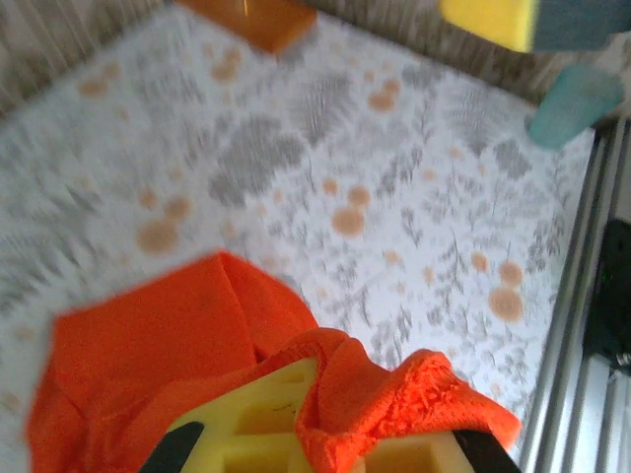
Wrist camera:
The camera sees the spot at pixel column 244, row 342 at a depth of 0.351 meters.
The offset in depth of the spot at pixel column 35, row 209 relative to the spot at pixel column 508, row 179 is -0.085 meters.
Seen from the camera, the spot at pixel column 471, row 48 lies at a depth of 0.629 meters.
